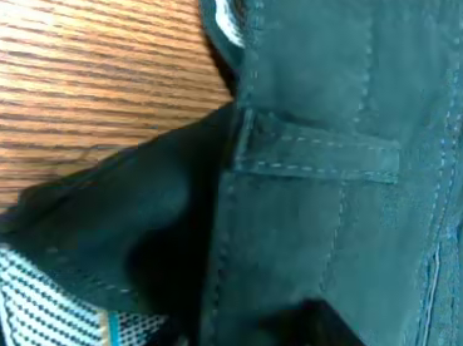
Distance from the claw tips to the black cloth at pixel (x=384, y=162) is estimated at 2.5 in.
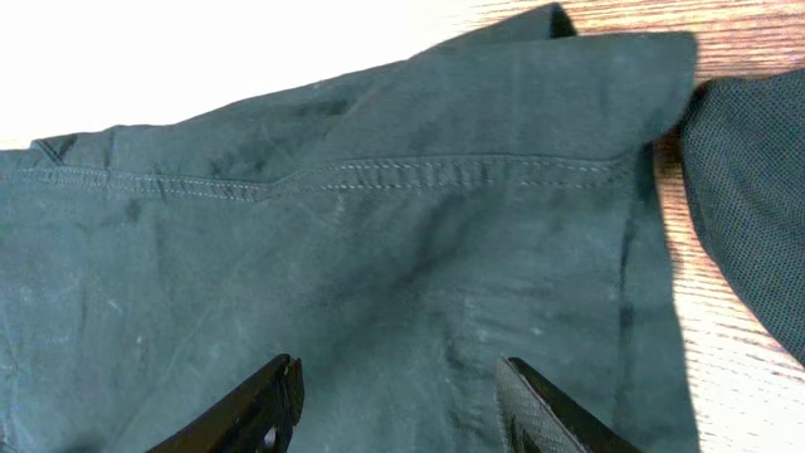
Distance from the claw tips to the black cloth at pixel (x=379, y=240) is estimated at 3.3 in.
